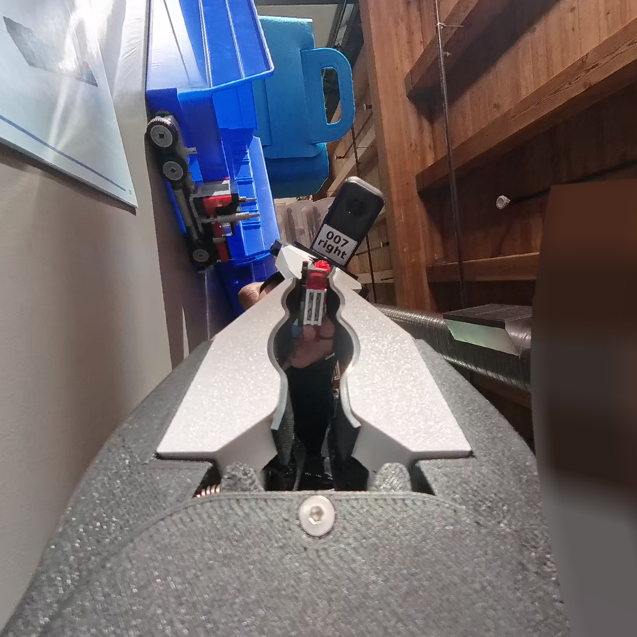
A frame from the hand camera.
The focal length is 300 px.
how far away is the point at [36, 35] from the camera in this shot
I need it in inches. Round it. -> 4 in
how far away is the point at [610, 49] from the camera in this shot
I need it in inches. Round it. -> 70 in
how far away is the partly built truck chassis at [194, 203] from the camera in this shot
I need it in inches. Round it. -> 10 in
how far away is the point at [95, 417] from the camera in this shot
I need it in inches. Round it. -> 4 in
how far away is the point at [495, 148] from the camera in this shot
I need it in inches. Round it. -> 109 in
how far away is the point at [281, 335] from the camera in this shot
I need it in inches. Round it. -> 4 in
